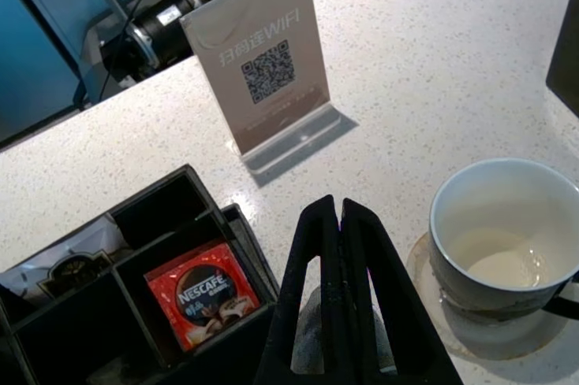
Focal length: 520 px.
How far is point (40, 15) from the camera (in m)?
1.498
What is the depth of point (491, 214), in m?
0.343
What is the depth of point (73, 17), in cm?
157.6
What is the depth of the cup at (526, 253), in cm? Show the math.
Actual size ≈ 9.4 cm
Edges: (524, 160), (528, 314)
Apparent size = √((528 - 524)² + (314 - 160)²) = 154 px
Depth = focal length × actual size / apparent size = 520 × 9.4 / 154 = 31.7 cm
